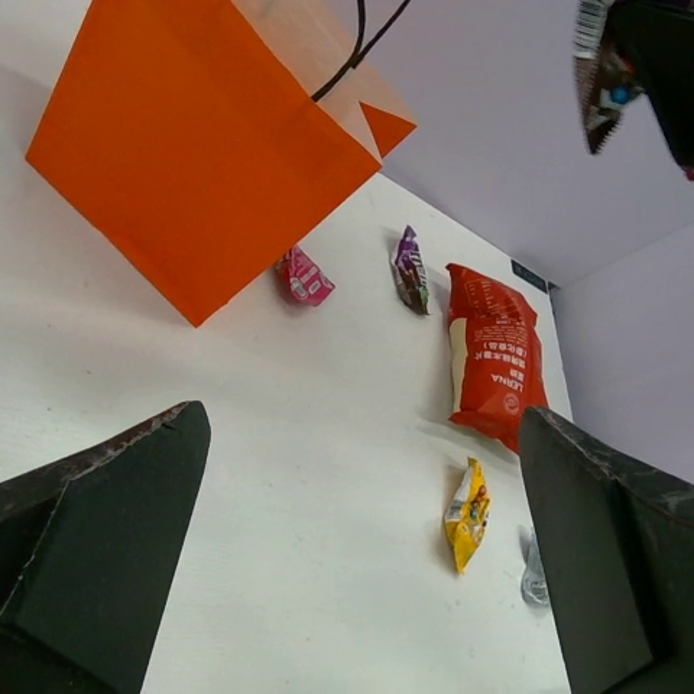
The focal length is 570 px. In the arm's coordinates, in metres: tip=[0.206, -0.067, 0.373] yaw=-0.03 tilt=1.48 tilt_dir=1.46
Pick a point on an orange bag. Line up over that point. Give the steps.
Orange bag: at (204, 145)
Spot straight below the gripper: (10, 591)
Offset right in the image: about -0.006 m (as if seen from straight overhead; perspective puts the point's pixel right of the landing spot)
Offset up in the image: about 0.277 m
Image right, in the arm's axes = (cos(yaw), sin(yaw)) = (cos(-0.03), sin(-0.03)) = (1.000, -0.030)
Image up, in the arm's axes = (-sin(yaw), cos(yaw)) = (0.030, 1.000)
Move = offset right * image right + offset up * image up = -0.006 * (1.000, -0.030) + 0.277 * (0.030, 1.000) = (0.002, 0.277) m
Target = tip + move = (0.206, -0.067) + (0.002, 0.277) = (0.208, 0.210) m
Length of the move = sqrt(0.002^2 + 0.277^2) = 0.277 m
Lined up before the move (within 0.02 m)? 0.277 >= 0.02, so no
